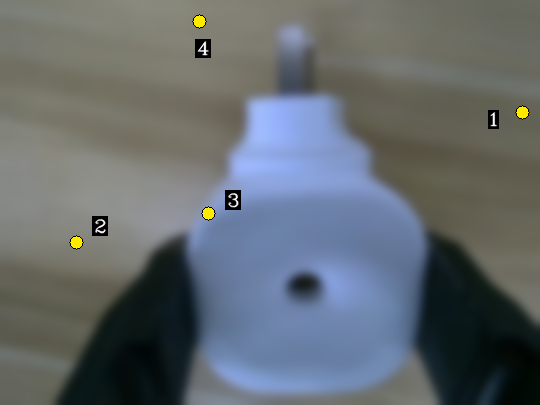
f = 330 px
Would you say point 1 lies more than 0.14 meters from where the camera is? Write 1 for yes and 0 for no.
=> 0
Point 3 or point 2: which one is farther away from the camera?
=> Point 2 is deeper.
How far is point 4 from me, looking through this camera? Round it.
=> Around 0.10 meters.
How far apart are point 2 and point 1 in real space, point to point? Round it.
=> About 0.17 meters apart.
